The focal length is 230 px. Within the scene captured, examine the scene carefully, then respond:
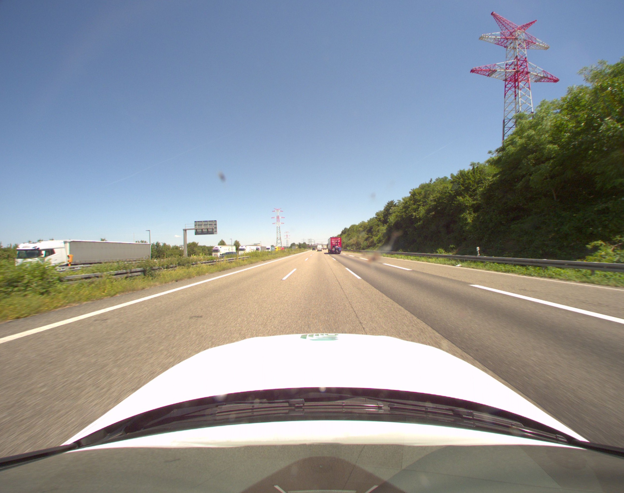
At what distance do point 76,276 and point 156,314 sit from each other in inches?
195

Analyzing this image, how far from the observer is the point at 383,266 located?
17.9m

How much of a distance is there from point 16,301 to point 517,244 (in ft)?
82.9

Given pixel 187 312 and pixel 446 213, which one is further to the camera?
pixel 446 213

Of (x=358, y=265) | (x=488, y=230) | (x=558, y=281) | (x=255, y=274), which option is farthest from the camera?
(x=488, y=230)

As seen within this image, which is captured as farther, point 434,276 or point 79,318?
point 434,276

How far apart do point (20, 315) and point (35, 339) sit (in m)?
2.41

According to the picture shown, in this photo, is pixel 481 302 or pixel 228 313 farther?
pixel 481 302

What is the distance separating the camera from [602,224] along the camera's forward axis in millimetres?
12389

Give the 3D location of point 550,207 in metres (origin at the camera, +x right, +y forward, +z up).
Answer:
(16.34, 16.29, 2.61)

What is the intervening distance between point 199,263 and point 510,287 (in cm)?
1549

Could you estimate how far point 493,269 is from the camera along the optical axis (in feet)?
43.7

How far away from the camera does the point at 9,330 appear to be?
4.61 meters

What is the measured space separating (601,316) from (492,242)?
61.4 feet

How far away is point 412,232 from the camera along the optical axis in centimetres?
3713

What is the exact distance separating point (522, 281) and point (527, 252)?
26.2ft

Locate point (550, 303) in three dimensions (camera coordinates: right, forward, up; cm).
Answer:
(579, 578, -144)

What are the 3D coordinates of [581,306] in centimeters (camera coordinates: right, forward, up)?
(621, 547, -142)

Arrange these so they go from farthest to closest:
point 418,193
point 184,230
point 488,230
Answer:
point 184,230
point 418,193
point 488,230

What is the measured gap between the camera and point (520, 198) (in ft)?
59.7

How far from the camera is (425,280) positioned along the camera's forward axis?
1008 cm

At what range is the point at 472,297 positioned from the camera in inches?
263

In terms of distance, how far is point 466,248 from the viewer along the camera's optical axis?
22.4 meters
